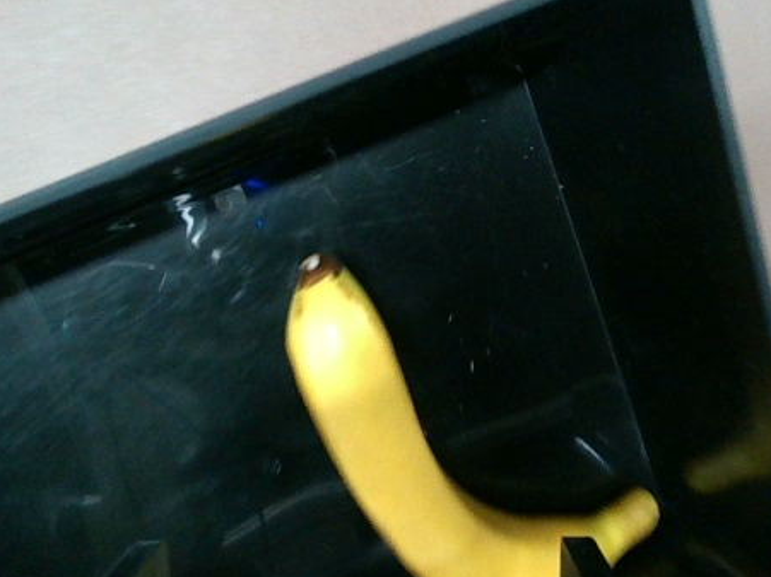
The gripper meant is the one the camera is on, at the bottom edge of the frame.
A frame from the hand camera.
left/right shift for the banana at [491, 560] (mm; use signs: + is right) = 42
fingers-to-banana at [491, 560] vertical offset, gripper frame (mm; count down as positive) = 45
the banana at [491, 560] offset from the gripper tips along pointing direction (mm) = 88
